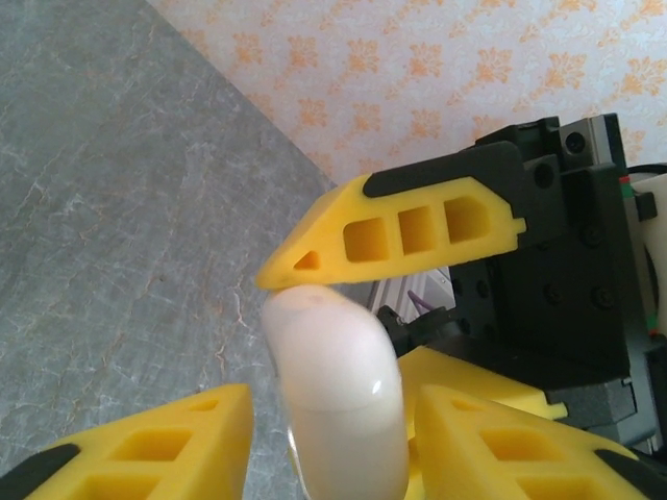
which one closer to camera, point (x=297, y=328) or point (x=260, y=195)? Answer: Point (x=297, y=328)
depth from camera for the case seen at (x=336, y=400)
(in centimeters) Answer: 6.9 cm
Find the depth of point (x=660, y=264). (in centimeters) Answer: 11.4 cm
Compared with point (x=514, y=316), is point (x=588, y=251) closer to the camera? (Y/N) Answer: Y
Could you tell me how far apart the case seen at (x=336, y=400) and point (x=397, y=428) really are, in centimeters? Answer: 1.4 cm
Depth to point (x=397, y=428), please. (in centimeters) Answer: 7.4 cm
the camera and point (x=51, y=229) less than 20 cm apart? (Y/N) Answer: N
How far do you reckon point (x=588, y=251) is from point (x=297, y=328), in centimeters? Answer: 7.8 cm
